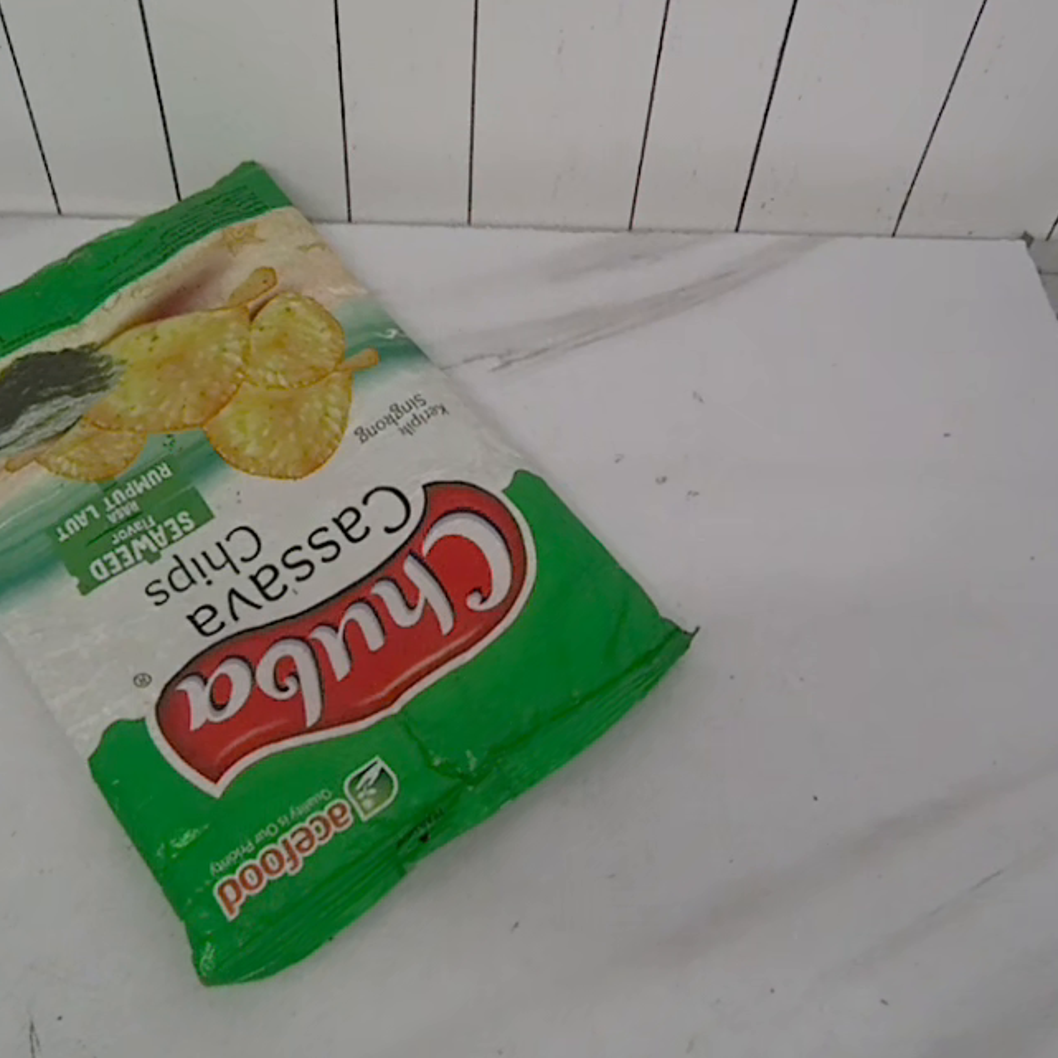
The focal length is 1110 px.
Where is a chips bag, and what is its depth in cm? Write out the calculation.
Position in the image: (306, 601)
Opposite edges: (32, 678), (477, 419)
Size in pixels = sqrt((477 - 32)**2 + (678 - 419)**2) = 515 px
True size ~ 17.1 cm
Distance from the camera = focal length * true size / size in pixels = 1110 * 17.1 / 515 = 36.9 cm
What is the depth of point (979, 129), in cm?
49.4
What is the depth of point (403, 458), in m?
0.399
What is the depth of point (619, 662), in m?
0.362
